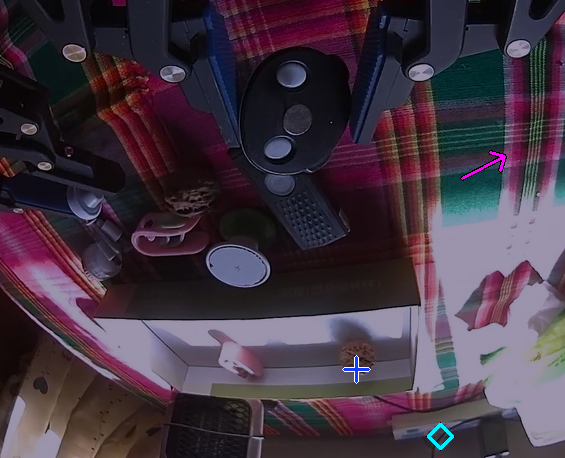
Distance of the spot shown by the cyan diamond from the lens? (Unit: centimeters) 37.3 cm
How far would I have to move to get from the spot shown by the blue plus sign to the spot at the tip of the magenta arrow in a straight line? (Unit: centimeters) 19.1 cm
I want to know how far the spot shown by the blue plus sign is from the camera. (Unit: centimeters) 24.6 cm
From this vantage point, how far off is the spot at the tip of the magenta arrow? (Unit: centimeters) 14.2 cm
